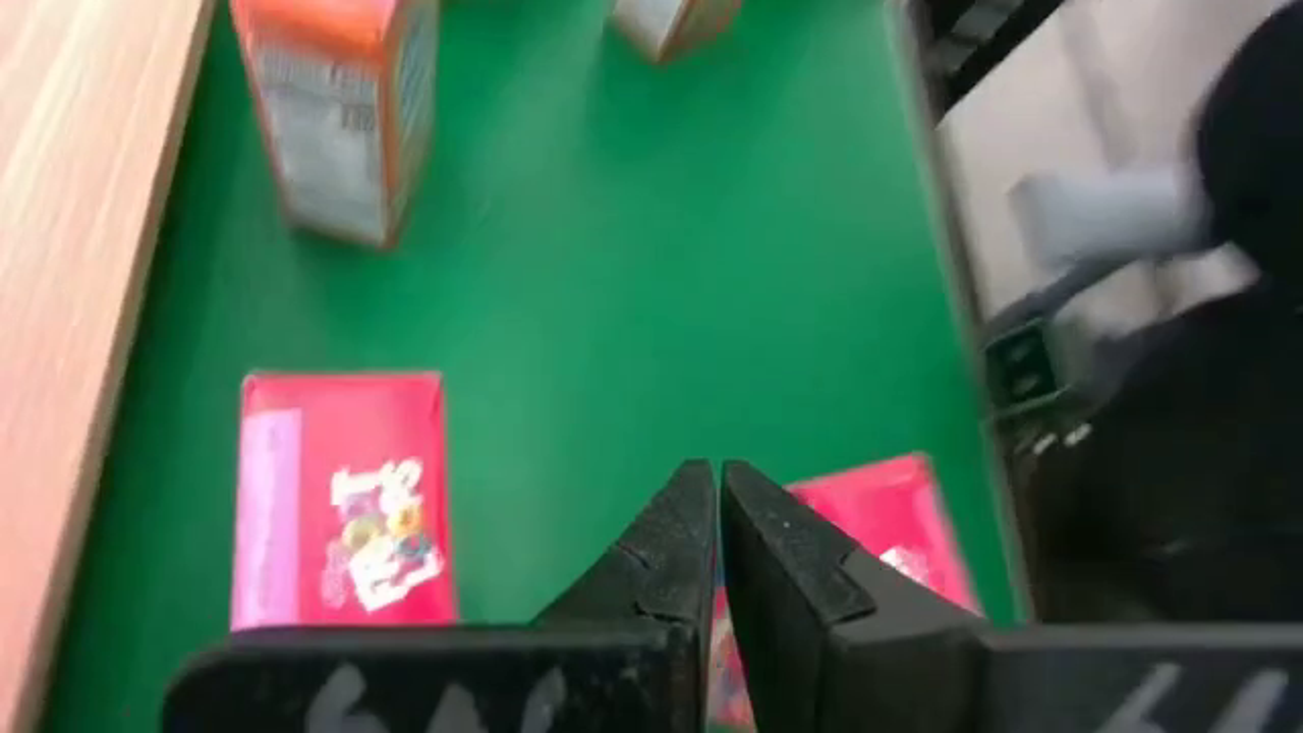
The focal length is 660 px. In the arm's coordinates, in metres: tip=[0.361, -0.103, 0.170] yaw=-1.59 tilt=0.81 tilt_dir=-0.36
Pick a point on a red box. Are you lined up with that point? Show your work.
Red box: pixel (341, 505)
Spot straight below the gripper: (540, 583)
Gap right in the image ≈ -0.062 m
Gap up in the image ≈ 0.002 m
Image right, in the arm's axes = (cos(yaw), sin(yaw)) = (cos(-1.59), sin(-1.59)) = (-0.019, -1.000)
Image up, in the arm's axes = (-sin(yaw), cos(yaw)) = (1.000, -0.019)
Move = gap right * image right + gap up * image up = -0.062 * (-0.019, -1.000) + 0.002 * (1.000, -0.019) = (0.003, 0.062) m
New position = tip + move = (0.361, -0.103) + (0.003, 0.062) = (0.364, -0.041) m
Length of the move = sqrt(0.003^2 + 0.062^2) = 0.062 m
Lined up (within 0.02 m)? 0.062 >= 0.02, so no
